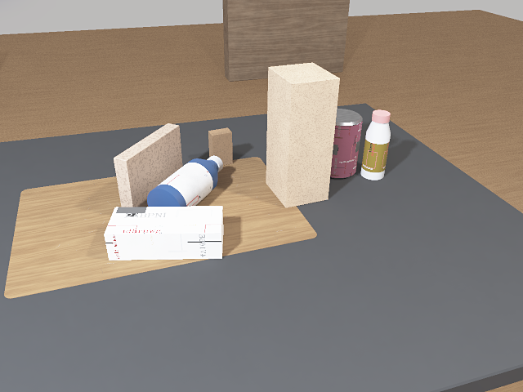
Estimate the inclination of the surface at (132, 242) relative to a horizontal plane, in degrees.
90°
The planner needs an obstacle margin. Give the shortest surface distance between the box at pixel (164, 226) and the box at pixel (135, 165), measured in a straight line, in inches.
1.1in
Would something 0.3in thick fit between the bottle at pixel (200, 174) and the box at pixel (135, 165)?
yes
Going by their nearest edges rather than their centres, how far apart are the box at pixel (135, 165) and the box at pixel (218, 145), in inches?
2.7in
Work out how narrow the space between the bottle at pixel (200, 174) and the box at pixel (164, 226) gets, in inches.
0.3in
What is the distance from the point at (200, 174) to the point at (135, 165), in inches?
4.1in
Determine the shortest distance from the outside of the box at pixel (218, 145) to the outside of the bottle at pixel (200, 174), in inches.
1.5in
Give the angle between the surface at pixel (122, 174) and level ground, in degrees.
90°
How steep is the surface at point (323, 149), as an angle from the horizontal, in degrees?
90°
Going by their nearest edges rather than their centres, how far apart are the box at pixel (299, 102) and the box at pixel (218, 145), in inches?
3.8in
